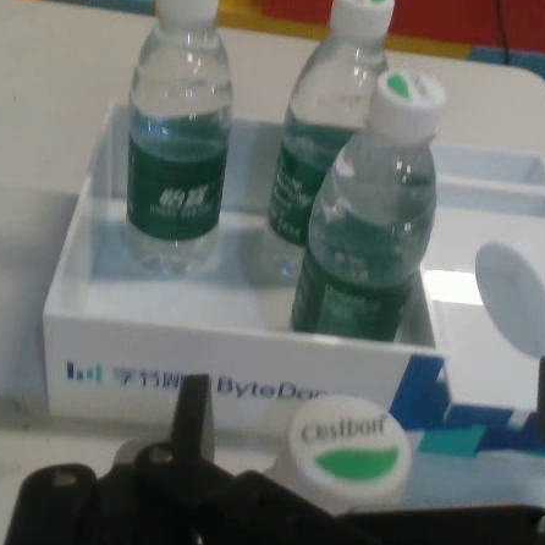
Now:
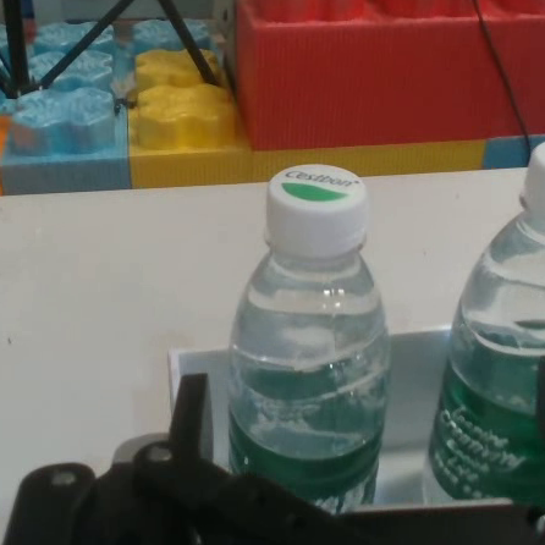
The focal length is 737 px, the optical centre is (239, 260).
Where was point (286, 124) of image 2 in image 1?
out of view
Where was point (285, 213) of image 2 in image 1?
out of view
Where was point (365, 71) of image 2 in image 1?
out of view
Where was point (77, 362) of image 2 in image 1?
[60, 120]
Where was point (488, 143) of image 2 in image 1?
[472, 49]
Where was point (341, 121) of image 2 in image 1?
hidden
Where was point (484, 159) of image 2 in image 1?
hidden
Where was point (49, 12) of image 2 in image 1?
out of view
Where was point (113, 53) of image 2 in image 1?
out of view
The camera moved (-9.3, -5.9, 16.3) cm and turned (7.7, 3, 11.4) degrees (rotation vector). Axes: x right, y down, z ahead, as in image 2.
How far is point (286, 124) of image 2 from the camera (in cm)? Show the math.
In image 1: out of view, so can't triangulate
Depth ≈ 88.6 cm
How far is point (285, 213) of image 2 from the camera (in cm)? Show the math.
In image 1: out of view, so can't triangulate
Depth ≈ 22.6 cm
